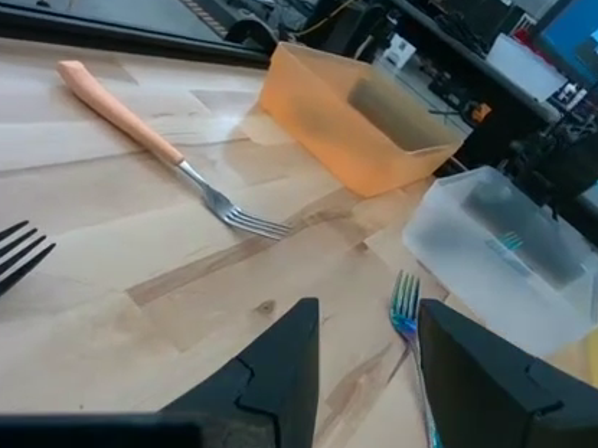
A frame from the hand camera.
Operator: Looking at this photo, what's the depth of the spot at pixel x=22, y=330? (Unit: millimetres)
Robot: 195 mm
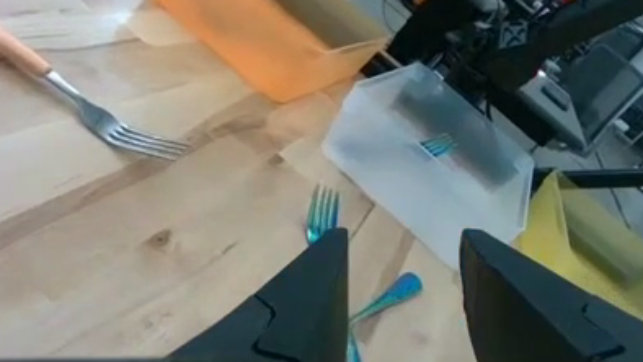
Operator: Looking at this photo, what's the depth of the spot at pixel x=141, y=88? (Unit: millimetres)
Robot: 377 mm
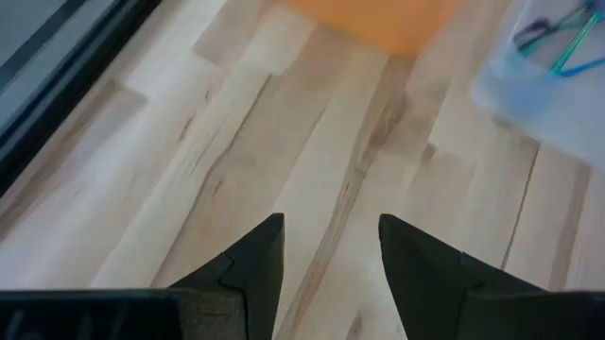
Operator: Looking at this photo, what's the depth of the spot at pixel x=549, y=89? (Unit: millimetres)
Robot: 220 mm
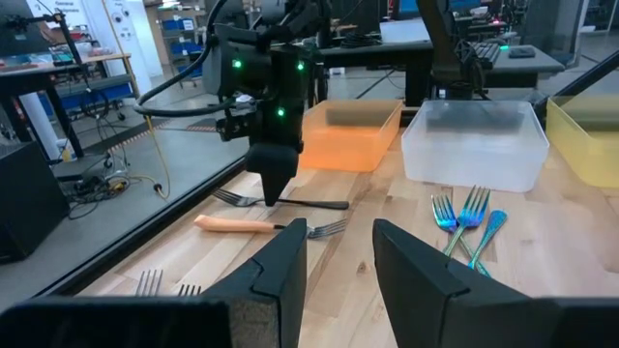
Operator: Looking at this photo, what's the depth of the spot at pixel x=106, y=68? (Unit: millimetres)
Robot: 4558 mm
